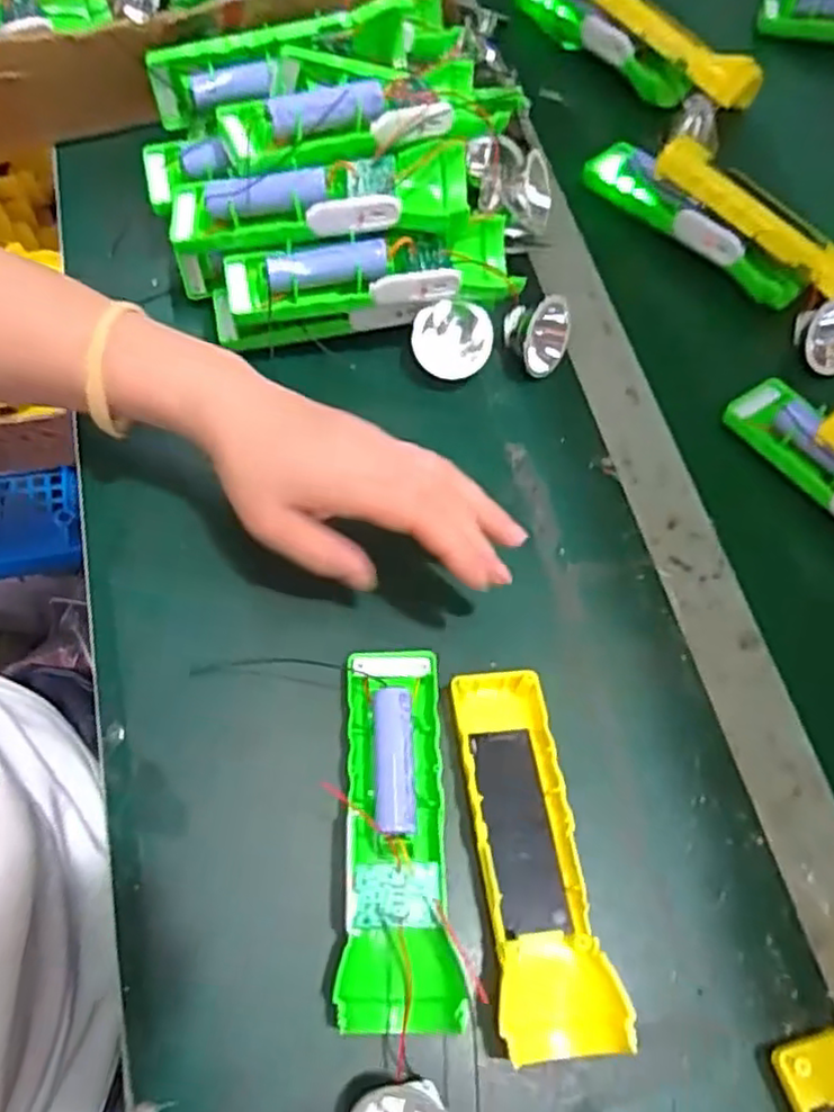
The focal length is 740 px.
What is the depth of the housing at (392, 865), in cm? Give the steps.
Endpoints: (402, 653), (399, 1033)
Physical size ~ 16.8 cm
Apparent size = sqrt((402 - 399)**2 + (1033 - 653)**2) = 380 px
Depth = focal length * physical size / apparent size = 740 * 16.8 / 380 = 32.7 cm
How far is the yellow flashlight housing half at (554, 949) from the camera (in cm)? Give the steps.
Endpoints: (516, 670), (571, 1060)
Physical size ~ 17.7 cm
Apparent size = sqrt((571 - 516)**2 + (1060 - 670)**2) = 394 px
Depth = focal length * physical size / apparent size = 740 * 17.7 / 394 = 33.2 cm
